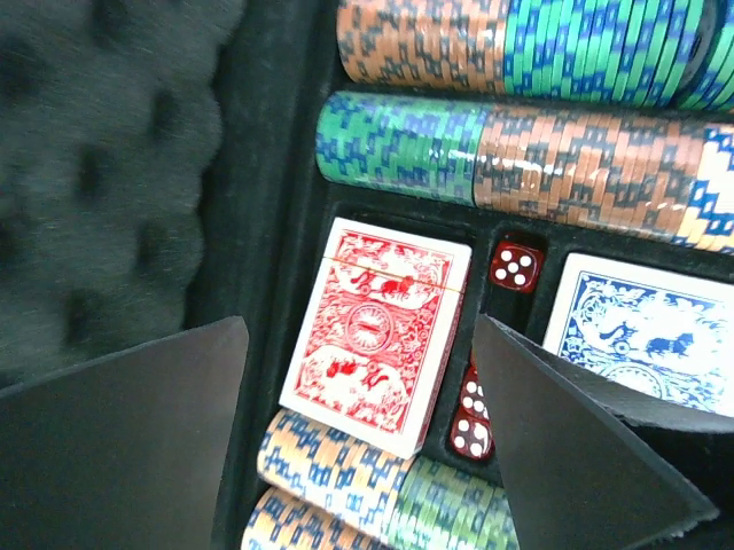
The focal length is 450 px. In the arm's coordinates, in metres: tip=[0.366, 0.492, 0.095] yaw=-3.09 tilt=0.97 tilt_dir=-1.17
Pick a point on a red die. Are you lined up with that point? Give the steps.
Red die: at (516, 262)
Going straight down, the gripper lands at: (407, 318)
Offset right in the picture ≈ 0.043 m
Offset up in the picture ≈ 0.023 m
Picture right, in the arm's axes = (cos(yaw), sin(yaw)) = (cos(-3.09), sin(-3.09)) = (-0.999, -0.052)
Picture up, in the arm's axes = (-sin(yaw), cos(yaw)) = (0.052, -0.999)
Move = offset right · picture right + offset up · picture up = 0.043 · (-0.999, -0.052) + 0.023 · (0.052, -0.999) = (-0.042, -0.025) m
New position = tip + move = (0.366, 0.492) + (-0.042, -0.025) = (0.324, 0.467) m
Length of the move = √((-0.042)² + (-0.025)²) = 0.049 m
Lined up (within 0.02 m)? 0.049 ≥ 0.02, so no
